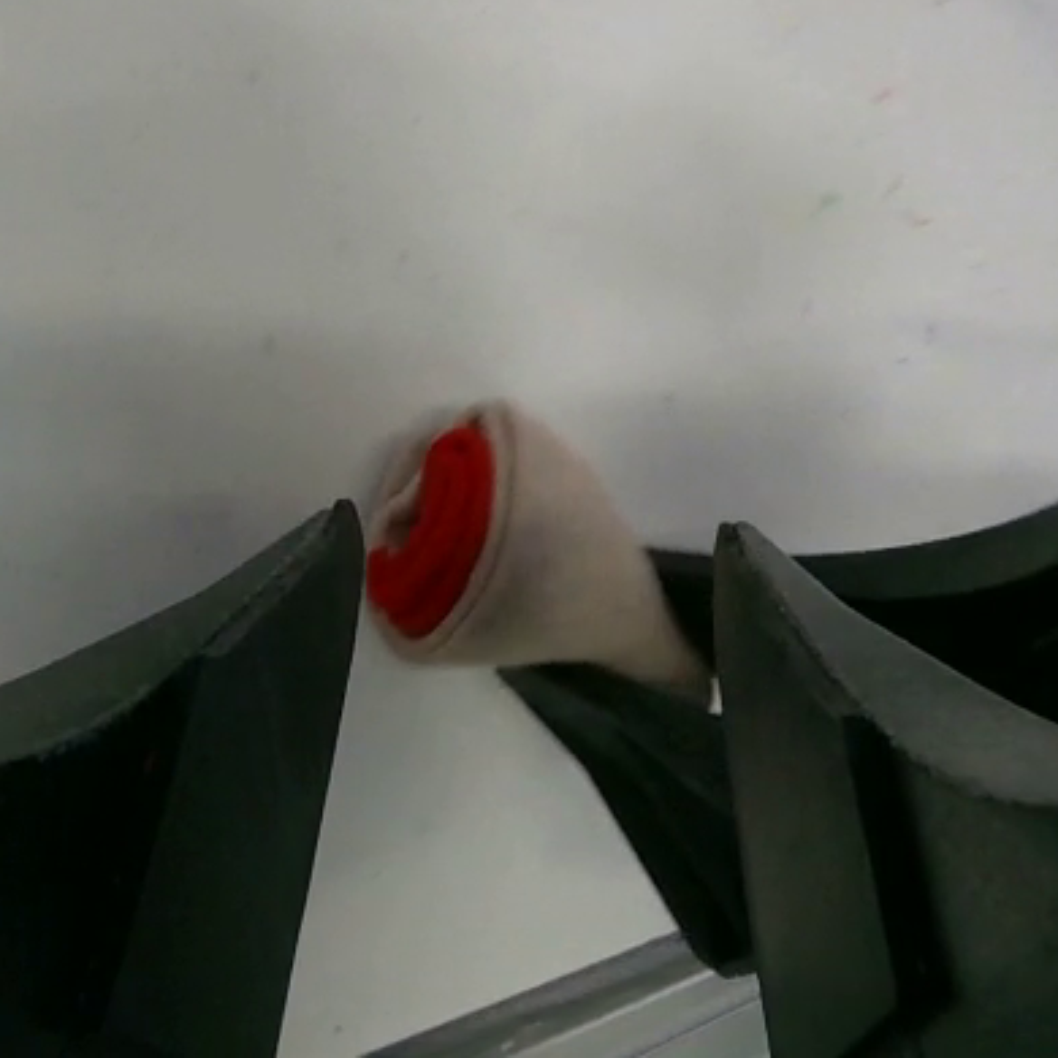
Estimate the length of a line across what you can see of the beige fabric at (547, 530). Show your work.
Physical size ≈ 4.4 cm
Edge pixels: (531, 663), (559, 440)
Size in pixels = √((559 − 531)² + (663 − 440)²) = 225 px
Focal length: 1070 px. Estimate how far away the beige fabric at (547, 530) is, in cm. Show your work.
Depth = focal length × physical size ÷ size in pixels = 1070 × 4.4 ÷ 225 = 20.9 cm
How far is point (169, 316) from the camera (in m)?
0.20
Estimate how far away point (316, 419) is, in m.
0.22
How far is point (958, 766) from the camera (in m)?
0.07
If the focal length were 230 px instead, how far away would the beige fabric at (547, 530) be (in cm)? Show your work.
Depth = focal length × physical size ÷ size in pixels = 230 × 4.4 ÷ 225 = 4.5 cm
